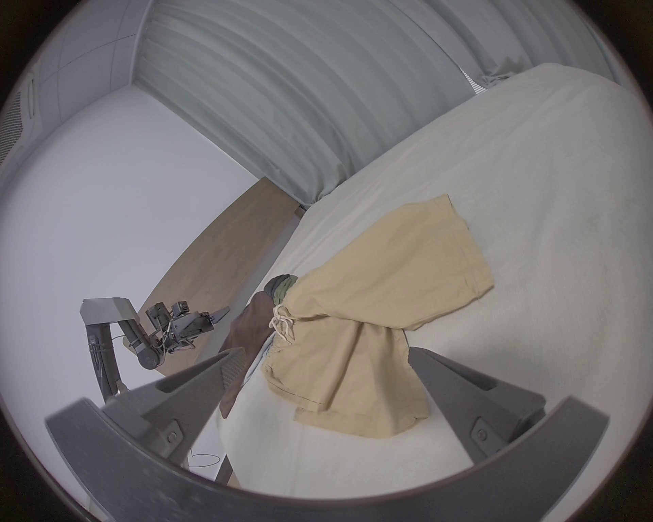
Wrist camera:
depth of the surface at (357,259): 312 millimetres
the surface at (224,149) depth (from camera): 1203 millimetres
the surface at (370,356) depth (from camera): 205 millimetres
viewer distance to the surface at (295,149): 1115 millimetres
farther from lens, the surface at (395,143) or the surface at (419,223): the surface at (395,143)
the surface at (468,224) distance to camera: 221 millimetres
